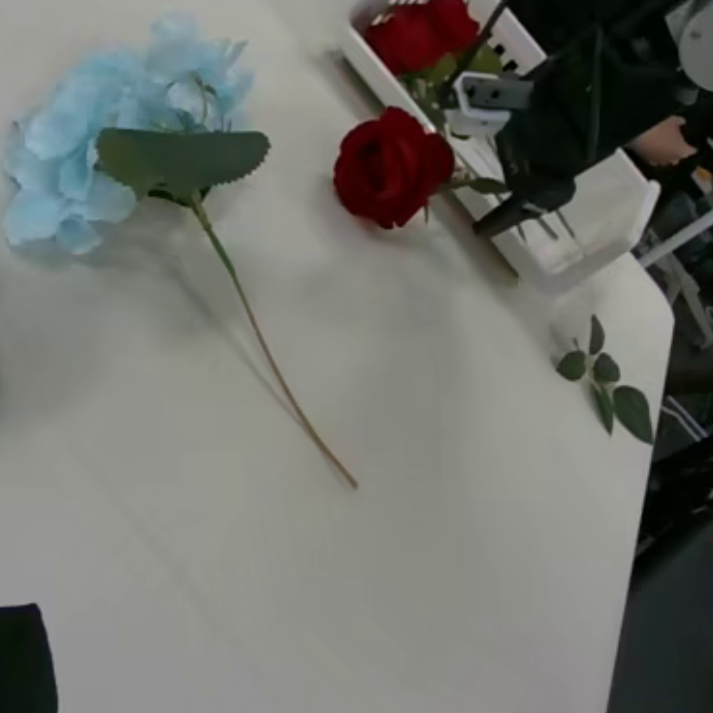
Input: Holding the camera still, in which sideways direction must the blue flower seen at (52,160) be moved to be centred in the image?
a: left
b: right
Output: b
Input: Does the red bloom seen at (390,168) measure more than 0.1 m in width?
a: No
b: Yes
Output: a
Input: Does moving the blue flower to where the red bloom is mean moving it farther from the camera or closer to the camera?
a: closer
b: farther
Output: b
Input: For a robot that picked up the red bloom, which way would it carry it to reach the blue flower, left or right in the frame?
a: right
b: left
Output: b
